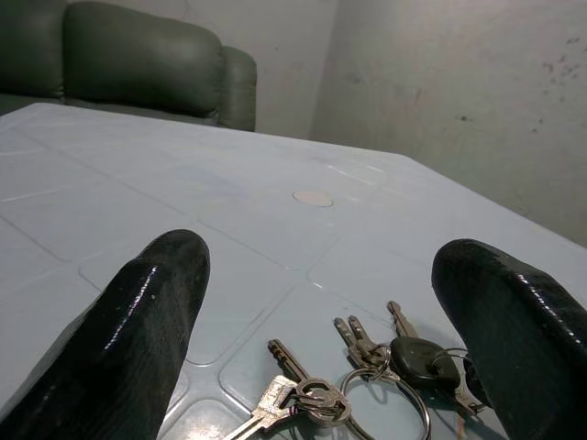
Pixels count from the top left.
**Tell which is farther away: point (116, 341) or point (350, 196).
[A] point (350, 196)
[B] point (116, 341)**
A

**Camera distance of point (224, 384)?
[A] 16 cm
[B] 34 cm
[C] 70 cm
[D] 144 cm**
A

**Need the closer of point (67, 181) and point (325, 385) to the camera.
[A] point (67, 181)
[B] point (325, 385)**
B

